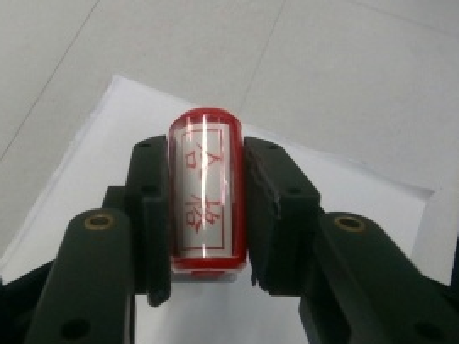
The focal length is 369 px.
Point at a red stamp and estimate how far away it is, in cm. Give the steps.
Position in the image: (207, 187)
Opposite edges: (204, 108), (209, 271)
Apparent span = sqrt((209 - 204)^2 + (271 - 108)^2) = 163 px
True span ≈ 4.7 cm
Distance from the camera = focal length * true span / apparent span = 369 * 4.7 / 163 = 10.6 cm
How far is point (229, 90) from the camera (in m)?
0.179
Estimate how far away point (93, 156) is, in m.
0.165
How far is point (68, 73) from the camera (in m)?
0.180
